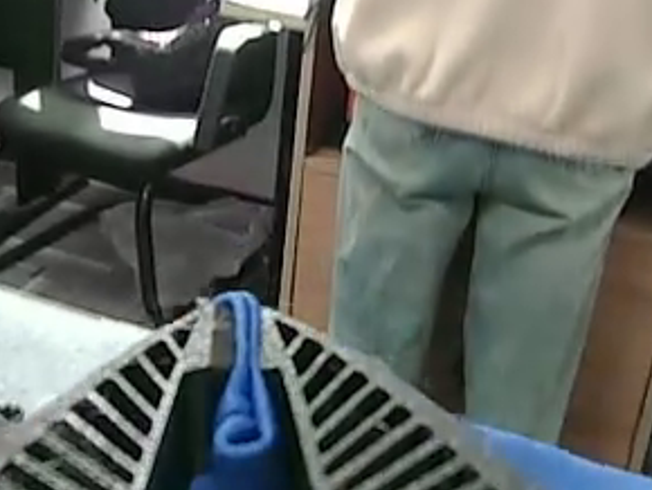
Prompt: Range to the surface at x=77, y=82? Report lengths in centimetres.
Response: Approximately 213.7 centimetres

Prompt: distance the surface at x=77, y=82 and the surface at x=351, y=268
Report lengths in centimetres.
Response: Approximately 110.9 centimetres

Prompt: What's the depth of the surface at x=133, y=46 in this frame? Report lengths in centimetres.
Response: Approximately 209.0 centimetres

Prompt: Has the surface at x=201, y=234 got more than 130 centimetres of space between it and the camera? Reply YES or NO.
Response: YES

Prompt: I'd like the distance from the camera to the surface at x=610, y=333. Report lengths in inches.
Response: Approximately 55.7 inches

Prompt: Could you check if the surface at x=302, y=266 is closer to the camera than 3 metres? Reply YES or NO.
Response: YES

